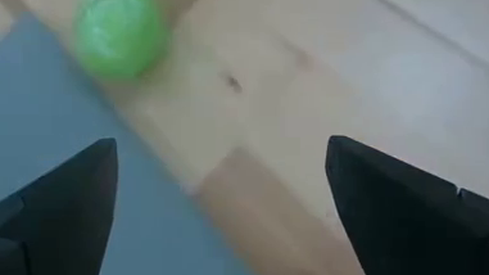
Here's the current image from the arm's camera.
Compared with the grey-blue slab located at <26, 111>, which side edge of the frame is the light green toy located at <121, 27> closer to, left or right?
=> Right.
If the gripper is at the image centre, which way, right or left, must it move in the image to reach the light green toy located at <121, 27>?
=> Left.
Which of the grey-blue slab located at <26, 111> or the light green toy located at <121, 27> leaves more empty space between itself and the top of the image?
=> The grey-blue slab.
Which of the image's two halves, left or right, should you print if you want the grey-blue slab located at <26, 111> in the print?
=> Left.
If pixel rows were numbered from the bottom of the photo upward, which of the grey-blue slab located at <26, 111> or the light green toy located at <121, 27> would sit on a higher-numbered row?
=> The light green toy.
